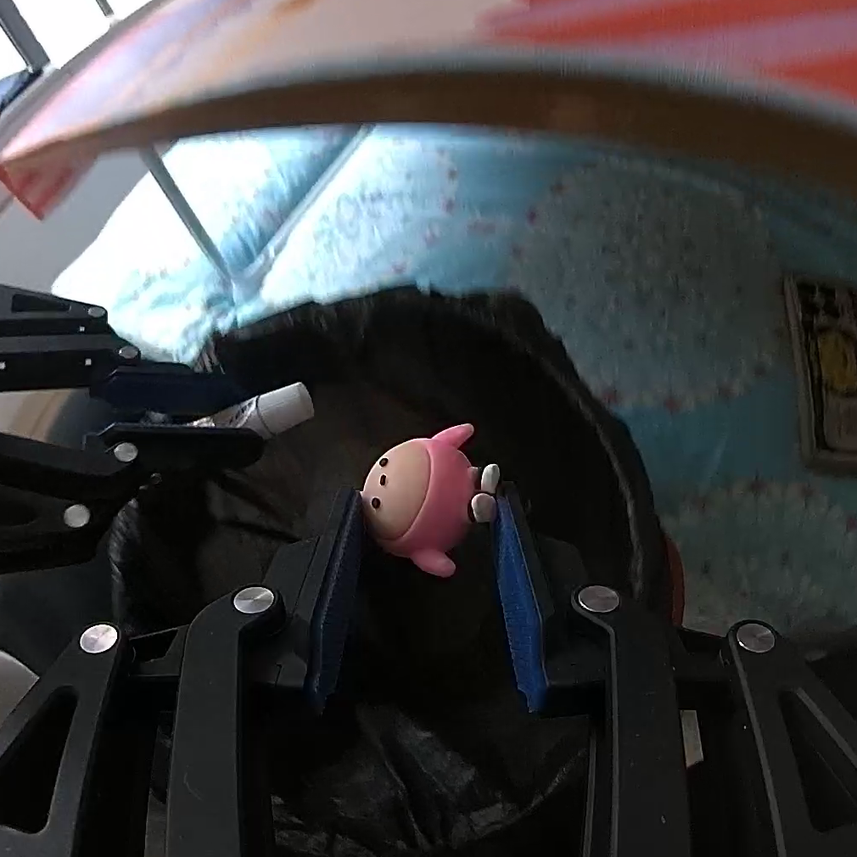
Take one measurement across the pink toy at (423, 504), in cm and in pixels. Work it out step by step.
Actual size ≈ 2.8 cm
Edge pixels: (389, 552), (461, 452)
Apparent size = √((461 − 389)² + (552 − 452)²) = 123 px
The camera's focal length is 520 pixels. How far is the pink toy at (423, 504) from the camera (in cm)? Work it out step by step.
Distance from the camera = focal length × actual size ÷ apparent size = 520 × 2.8 ÷ 123 = 11.8 cm
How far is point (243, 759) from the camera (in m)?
0.047
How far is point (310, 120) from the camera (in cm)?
12.6
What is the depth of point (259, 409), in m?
0.172
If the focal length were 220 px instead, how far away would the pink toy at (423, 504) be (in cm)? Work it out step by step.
Distance from the camera = focal length × actual size ÷ apparent size = 220 × 2.8 ÷ 123 = 5.0 cm
